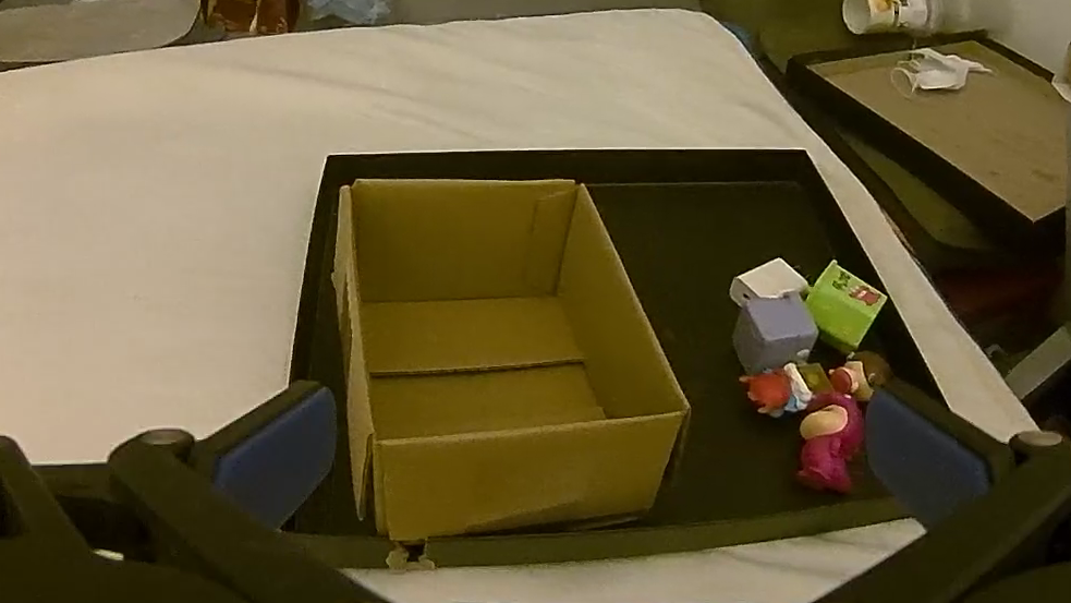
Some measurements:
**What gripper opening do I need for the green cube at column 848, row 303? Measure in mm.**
53mm

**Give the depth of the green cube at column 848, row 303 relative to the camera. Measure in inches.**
21.4in

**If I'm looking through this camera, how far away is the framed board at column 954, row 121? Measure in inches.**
35.1in

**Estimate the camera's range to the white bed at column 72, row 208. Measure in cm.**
57.7cm

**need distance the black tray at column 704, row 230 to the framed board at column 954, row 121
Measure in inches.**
16.6in

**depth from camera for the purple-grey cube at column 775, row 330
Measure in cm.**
52.2cm

